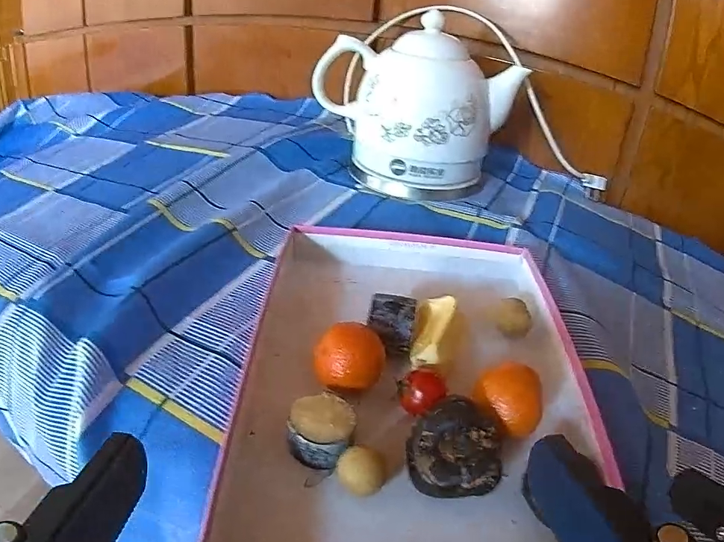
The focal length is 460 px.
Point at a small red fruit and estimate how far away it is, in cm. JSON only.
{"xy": [424, 385], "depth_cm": 23.5}
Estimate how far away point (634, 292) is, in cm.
36.2
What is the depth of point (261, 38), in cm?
67.4
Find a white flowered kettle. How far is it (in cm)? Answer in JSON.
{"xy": [424, 112], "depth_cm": 41.3}
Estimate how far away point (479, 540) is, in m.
0.187
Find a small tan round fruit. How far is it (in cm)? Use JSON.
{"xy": [362, 466], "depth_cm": 19.6}
